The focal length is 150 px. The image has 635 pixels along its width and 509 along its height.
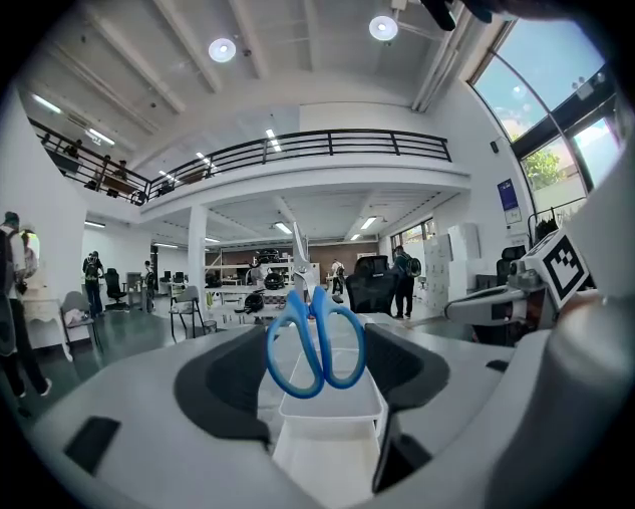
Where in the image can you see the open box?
[331, 404]

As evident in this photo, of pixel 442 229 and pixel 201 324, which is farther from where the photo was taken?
pixel 442 229

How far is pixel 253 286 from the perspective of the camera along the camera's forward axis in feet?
8.86

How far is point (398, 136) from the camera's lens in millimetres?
2414

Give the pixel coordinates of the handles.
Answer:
[314,339]

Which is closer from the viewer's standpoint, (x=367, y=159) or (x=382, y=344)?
(x=382, y=344)

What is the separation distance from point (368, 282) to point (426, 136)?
3567 millimetres

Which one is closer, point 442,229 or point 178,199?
point 178,199

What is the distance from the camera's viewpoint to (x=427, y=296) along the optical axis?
10.611ft

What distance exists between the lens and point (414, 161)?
2.09 metres

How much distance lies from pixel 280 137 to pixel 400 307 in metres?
4.48

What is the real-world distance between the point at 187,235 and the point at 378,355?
18.886ft

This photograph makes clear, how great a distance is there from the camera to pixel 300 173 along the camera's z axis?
2.28 metres

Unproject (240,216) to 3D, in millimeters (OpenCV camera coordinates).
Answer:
(-2185, -1083, 3948)

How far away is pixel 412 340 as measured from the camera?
5.6cm

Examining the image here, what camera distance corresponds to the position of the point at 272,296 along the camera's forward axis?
3.13 meters

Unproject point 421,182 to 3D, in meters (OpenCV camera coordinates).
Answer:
(1.762, -1.218, 2.127)

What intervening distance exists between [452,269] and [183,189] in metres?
5.68

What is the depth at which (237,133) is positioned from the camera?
3.77 meters
